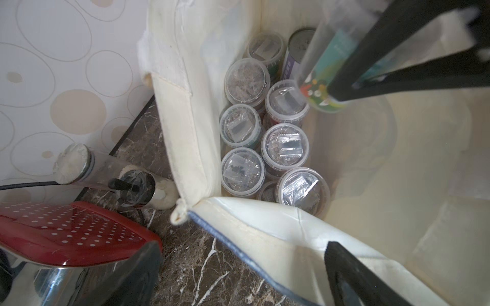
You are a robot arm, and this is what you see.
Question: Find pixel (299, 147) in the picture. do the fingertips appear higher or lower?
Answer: Lower.

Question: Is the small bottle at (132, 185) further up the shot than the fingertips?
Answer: Yes.

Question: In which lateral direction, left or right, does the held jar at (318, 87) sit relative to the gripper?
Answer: Right.

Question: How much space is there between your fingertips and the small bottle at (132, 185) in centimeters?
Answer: 28.1 centimetres.

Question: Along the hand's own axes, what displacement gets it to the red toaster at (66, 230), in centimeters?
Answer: 26.9 centimetres to the left, 12.9 centimetres down and 12.0 centimetres forward.

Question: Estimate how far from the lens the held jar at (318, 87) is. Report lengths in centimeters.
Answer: 12.3 centimetres.

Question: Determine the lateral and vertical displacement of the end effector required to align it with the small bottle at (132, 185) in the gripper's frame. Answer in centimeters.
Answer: 19.3 centimetres to the left and 9.6 centimetres down.

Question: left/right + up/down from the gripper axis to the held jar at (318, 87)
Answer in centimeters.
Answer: 5.4 centimetres to the right and 7.1 centimetres up.

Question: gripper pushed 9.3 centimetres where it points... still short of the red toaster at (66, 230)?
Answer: Yes.

